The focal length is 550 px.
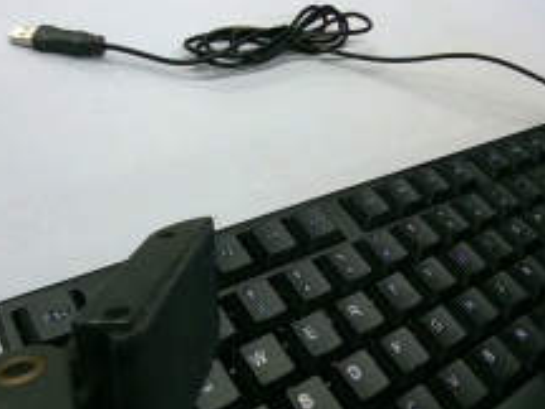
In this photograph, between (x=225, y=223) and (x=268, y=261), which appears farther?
(x=225, y=223)

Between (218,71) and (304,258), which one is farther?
(218,71)

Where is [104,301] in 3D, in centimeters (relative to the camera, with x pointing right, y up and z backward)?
(-2.1, -1.2, -7.3)

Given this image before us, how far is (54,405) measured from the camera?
0.061 metres

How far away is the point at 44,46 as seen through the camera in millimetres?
296

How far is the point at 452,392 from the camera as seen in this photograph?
0.566 ft

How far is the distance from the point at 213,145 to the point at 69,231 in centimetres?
8.1

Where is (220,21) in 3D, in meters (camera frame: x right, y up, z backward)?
(-0.032, 0.118, -0.362)

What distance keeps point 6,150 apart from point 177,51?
0.120m

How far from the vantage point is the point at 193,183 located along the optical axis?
243 mm

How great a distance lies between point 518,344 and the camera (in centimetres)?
19.2

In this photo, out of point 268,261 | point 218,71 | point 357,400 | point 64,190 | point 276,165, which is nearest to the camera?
point 357,400

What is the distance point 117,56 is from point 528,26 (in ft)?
1.221

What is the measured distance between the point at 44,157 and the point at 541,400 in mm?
214

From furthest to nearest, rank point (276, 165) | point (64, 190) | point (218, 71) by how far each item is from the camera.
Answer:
point (218, 71)
point (276, 165)
point (64, 190)

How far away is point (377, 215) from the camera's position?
226mm

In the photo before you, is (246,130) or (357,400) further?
(246,130)

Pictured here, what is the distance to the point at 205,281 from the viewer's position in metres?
0.093

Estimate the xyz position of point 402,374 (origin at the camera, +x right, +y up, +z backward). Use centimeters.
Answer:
(4.3, -5.6, -17.5)

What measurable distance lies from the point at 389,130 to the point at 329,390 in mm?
174

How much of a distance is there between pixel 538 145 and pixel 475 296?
132 millimetres

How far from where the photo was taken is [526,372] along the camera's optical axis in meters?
0.188

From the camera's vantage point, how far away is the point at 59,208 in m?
0.220
